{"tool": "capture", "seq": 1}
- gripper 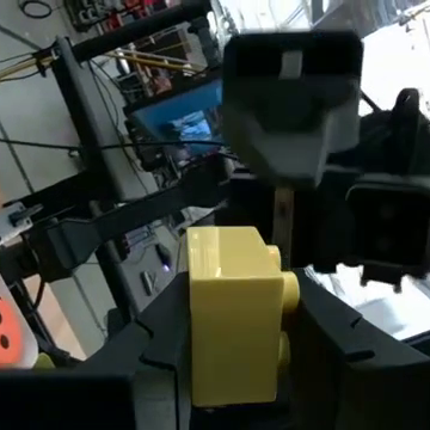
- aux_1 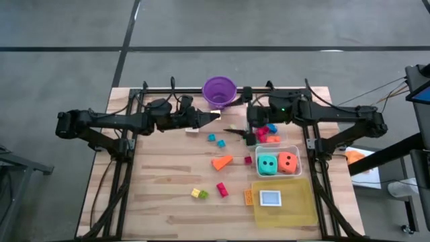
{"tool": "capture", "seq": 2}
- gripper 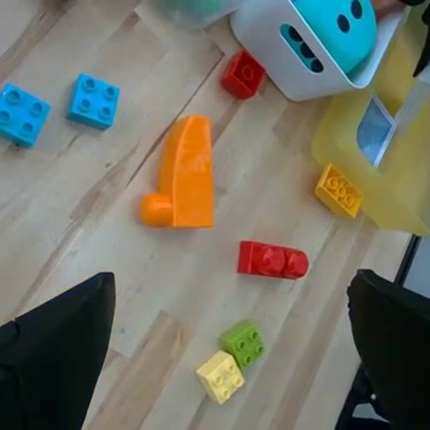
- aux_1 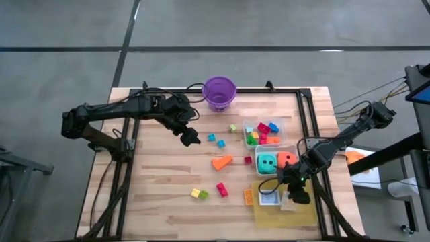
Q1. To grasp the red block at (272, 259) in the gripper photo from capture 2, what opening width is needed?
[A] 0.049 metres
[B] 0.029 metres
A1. B

